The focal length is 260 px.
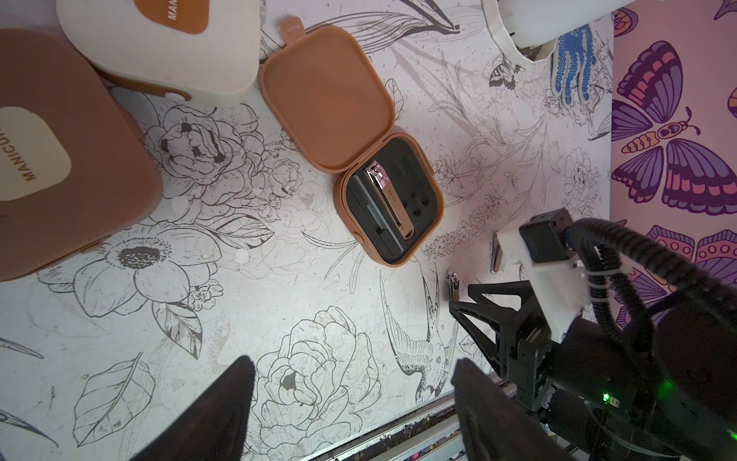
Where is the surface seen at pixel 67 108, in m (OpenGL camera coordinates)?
(-0.161, 0.062, -0.144)

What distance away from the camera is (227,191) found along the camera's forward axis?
207 mm

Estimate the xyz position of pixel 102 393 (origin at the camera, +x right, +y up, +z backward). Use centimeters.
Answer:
(-17.2, -10.6, -17.5)

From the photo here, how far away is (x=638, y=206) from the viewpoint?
0.523 m

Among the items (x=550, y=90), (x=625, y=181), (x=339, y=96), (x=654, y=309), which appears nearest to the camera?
(x=654, y=309)

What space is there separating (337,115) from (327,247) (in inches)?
4.68

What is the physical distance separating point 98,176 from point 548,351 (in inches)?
13.36

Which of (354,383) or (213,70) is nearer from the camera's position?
(213,70)

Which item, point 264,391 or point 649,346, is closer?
point 649,346

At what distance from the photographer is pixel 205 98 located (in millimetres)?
186

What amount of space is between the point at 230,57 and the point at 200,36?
20 millimetres

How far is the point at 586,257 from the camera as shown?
0.589ft

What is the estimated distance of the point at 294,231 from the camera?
23.2 centimetres

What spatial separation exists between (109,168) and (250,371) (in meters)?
0.149

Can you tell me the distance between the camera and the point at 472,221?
0.338 m

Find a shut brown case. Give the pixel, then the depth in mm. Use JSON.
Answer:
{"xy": [60, 160], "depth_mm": 143}

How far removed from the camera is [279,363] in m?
0.228

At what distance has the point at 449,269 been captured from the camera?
322mm
